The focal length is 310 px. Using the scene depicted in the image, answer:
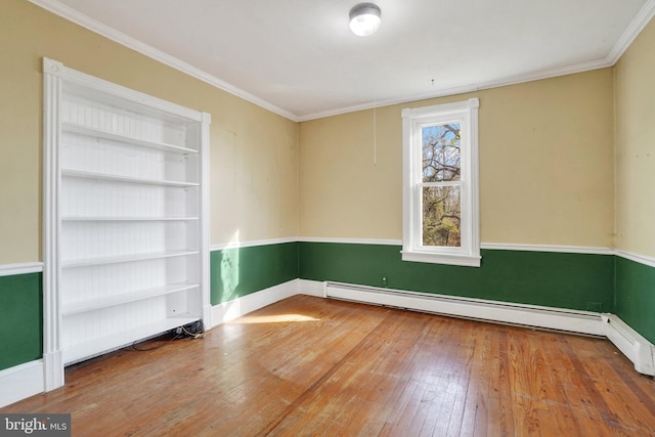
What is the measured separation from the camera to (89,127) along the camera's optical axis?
2.48 m

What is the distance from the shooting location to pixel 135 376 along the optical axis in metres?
2.45

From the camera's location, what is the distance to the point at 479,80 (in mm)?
3533

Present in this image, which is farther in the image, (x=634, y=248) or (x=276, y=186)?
(x=276, y=186)

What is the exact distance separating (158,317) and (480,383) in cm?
303

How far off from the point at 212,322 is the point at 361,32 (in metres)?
3.22

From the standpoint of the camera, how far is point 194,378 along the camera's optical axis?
243 cm

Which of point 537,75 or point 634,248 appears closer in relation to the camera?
point 634,248

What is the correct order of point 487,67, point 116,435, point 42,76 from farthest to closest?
point 487,67, point 42,76, point 116,435

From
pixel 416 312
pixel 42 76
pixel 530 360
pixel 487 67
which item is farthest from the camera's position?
pixel 416 312

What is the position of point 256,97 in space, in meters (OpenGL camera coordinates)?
(-0.92, 1.56, -4.06)

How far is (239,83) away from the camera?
11.9 feet

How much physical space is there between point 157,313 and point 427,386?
105 inches

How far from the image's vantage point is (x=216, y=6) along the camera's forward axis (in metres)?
2.30

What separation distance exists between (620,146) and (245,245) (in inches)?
161

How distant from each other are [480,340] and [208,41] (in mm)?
3800

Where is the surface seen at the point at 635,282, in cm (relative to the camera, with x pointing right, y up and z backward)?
(266, -56, -271)

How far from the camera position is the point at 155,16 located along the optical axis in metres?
2.42

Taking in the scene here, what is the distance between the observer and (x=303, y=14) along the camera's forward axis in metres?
2.38

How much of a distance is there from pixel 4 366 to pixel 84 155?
1627mm

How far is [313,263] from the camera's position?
4.84 metres

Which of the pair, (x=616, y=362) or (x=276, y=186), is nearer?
(x=616, y=362)

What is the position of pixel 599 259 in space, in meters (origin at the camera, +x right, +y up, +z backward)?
(2.76, -0.42, -3.18)
